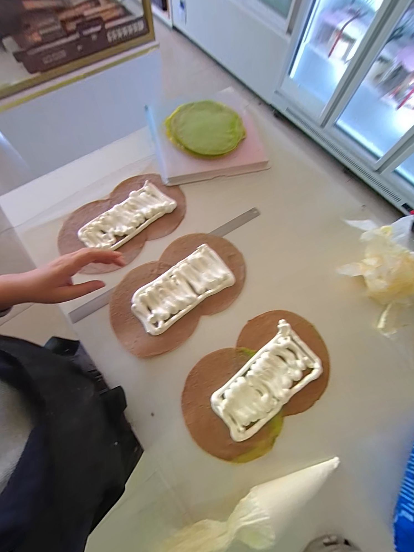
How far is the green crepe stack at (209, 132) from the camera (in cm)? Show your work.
Edge pixels: (164, 129), (245, 129)
Actual span ~ 23.3 cm
Span in pixels = 245 - 164 = 81 px
Focal length ~ 220 px
Depth = focal length * actual span / span in pixels = 220 * 23.3 / 81 = 63.3 cm
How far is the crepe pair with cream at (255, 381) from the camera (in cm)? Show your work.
Edge pixels: (313, 326), (196, 444)
Actual span ~ 34.5 cm
Span in pixels = sqrt((313 - 196)**2 + (444 - 326)**2) = 166 px
Depth = focal length * actual span / span in pixels = 220 * 34.5 / 166 = 45.7 cm
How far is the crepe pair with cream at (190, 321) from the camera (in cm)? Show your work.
Edge pixels: (118, 340), (234, 245)
Actual span ~ 34.9 cm
Span in pixels = sqrt((234 - 118)**2 + (340 - 245)**2) = 150 px
Depth = focal length * actual span / span in pixels = 220 * 34.9 / 150 = 51.2 cm
